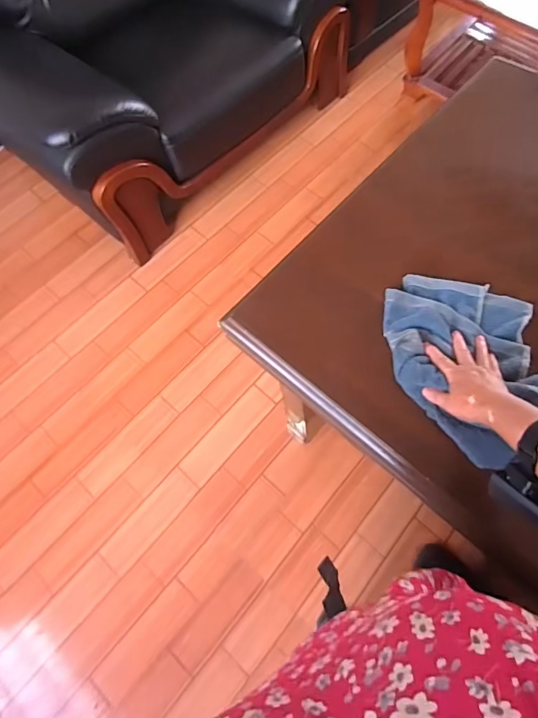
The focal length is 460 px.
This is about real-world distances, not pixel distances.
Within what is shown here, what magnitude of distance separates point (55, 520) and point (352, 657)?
133.8 centimetres

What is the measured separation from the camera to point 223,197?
5.904 feet

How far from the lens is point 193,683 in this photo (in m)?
1.26

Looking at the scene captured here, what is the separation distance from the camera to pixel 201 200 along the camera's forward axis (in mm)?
1757

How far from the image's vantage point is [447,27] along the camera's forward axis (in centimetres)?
198.4

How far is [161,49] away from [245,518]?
5.304ft

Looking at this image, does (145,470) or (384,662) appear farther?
(145,470)

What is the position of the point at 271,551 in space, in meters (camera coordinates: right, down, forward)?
(0.018, 0.513, 1.326)

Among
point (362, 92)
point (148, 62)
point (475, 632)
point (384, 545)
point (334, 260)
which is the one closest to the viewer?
point (475, 632)

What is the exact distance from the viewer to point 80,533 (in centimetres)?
142.8

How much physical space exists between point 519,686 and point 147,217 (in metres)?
1.58

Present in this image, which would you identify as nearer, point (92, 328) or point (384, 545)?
point (384, 545)

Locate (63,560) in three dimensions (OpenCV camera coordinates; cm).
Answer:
(-55.6, 54.5, 142.3)

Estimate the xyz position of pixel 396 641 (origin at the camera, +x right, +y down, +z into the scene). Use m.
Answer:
(0.080, 0.169, 0.293)

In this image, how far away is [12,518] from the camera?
57.81 inches

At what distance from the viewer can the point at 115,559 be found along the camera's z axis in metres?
1.39

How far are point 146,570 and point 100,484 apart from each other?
278 mm

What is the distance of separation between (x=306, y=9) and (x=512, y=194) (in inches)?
49.45

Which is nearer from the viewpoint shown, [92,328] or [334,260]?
[334,260]

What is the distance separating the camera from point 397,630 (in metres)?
0.30

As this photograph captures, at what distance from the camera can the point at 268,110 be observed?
66.81 inches

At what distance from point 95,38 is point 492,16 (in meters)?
1.38

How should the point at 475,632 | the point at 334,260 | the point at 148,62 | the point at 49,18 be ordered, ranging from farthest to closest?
the point at 148,62, the point at 49,18, the point at 334,260, the point at 475,632
